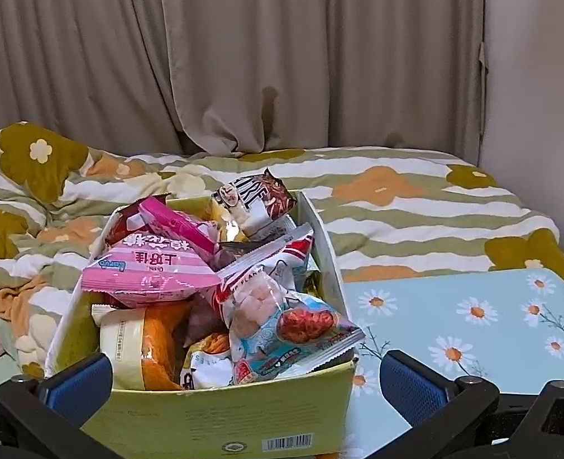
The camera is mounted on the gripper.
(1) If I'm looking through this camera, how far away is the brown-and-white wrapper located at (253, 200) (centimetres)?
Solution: 45.9 cm
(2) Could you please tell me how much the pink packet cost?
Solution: I'm sorry, but the price of the pink packet can't be told from this photo.
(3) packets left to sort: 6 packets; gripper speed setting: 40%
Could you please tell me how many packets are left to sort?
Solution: 6 packets
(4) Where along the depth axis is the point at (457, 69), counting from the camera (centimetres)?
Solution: 145.7 cm
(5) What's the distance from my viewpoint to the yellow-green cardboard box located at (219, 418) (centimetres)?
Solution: 27.8 cm
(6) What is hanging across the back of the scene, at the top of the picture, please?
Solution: A greyish-brown curtain
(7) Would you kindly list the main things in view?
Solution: Box, packaged snacks, patterned bedding, curtain, gripper fingers
